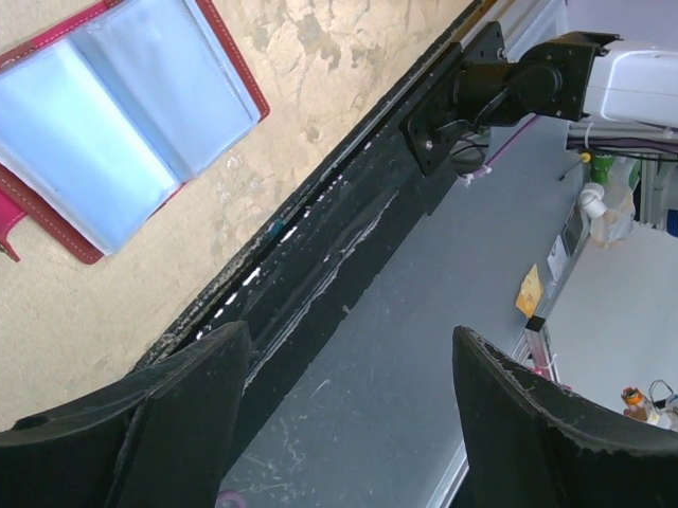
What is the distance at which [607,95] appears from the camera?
362 millimetres

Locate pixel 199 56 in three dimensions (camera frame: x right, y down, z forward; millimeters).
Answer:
(-85, -121, 285)

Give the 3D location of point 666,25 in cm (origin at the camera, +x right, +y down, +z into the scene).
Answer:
(42.9, -29.9, 56.0)

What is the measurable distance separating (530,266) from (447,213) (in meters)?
0.296

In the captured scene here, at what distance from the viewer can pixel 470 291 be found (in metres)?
0.606

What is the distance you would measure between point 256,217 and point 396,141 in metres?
0.167

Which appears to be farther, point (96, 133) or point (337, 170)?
point (337, 170)

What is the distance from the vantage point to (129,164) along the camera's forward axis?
0.885ft

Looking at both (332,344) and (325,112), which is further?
(332,344)

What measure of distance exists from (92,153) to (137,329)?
11.6 centimetres

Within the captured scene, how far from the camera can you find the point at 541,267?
77.6 centimetres

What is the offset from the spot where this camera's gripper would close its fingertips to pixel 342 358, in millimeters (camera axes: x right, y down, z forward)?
(1, 77, 302)

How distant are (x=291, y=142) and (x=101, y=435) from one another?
1.030ft

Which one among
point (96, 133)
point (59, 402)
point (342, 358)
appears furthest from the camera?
point (342, 358)

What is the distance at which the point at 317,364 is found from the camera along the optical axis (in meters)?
0.425

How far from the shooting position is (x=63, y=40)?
23.8 cm

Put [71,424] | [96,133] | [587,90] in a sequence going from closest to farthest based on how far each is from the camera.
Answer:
[71,424], [96,133], [587,90]

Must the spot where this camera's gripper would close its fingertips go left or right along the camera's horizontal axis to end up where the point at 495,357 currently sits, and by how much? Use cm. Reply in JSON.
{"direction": "right", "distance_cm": 3.4}

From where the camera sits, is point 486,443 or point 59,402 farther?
point 59,402

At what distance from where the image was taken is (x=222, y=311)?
0.347 m

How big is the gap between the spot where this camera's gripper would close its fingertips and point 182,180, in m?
0.195

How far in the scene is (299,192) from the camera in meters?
0.376

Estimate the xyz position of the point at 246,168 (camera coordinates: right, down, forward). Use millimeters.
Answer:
(-67, -62, 337)

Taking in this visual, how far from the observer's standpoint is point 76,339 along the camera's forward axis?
0.282 meters

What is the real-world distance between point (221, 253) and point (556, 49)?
1.066 ft

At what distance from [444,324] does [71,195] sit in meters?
0.445

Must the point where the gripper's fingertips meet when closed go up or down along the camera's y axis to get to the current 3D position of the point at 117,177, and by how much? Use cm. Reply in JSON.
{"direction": "up", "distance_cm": 6.9}
